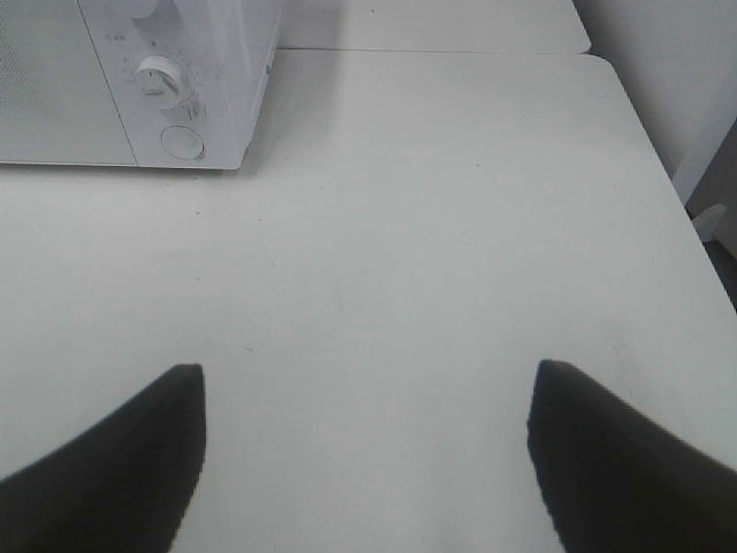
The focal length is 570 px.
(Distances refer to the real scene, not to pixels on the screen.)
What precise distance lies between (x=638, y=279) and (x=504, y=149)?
7.25 inches

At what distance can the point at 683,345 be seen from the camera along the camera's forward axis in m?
0.416

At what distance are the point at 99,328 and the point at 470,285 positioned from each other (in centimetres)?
27.8

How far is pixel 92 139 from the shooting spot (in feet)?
1.647

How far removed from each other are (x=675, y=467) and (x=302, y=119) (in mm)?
559

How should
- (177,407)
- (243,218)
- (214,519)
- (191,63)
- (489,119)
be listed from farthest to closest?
(489,119) > (243,218) > (191,63) > (214,519) > (177,407)

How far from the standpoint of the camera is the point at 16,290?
17.49 inches

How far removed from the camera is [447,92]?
636 mm

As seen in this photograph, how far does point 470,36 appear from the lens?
28.36 inches

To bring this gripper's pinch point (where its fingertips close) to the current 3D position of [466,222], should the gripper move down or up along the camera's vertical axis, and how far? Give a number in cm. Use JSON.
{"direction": "up", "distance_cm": 5.8}

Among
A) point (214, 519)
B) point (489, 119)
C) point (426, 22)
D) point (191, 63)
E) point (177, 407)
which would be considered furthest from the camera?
point (426, 22)

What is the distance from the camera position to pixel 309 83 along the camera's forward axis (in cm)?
64.4

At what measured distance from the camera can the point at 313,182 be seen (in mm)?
533

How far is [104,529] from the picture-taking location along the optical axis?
76mm

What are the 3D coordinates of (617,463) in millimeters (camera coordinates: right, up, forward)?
(37, -31, 86)

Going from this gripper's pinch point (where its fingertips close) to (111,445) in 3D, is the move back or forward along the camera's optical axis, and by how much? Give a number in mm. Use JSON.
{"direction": "back", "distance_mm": 36}

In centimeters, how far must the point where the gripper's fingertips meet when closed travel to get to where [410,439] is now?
25.8

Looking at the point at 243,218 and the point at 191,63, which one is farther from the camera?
the point at 243,218

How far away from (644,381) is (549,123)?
302 mm

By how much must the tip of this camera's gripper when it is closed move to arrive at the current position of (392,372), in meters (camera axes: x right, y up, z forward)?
(0.016, -0.050, 0.274)

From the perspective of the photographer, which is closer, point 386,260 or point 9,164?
point 386,260

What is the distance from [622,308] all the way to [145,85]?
15.66 inches

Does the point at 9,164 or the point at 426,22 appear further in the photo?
the point at 426,22

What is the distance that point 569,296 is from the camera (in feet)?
1.456

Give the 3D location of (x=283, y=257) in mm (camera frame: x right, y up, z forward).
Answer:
(-69, -3, 468)

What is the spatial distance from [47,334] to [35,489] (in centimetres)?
39.5

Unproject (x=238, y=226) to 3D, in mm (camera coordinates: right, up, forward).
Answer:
(-111, 24, 494)
